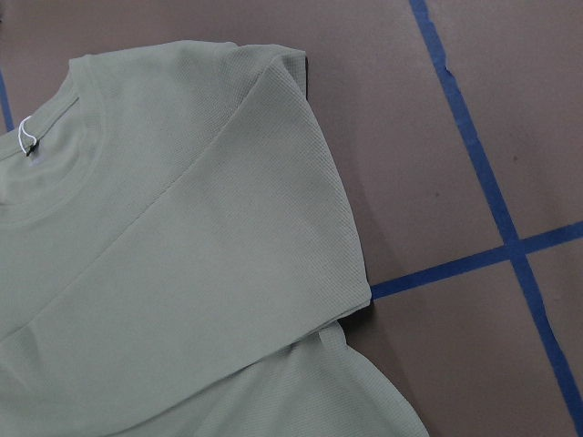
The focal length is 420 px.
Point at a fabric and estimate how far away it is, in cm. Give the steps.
Pixel: (178, 237)
Edge pixels: (185, 40), (185, 399)
Span in the image = 399 - 40 = 359 px
True span: about 30.2 cm
Depth = focal length * true span / span in the image = 420 * 30.2 / 359 = 35.3 cm
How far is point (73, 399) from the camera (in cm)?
38.1
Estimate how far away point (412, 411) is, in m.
0.293
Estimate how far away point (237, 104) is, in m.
0.336
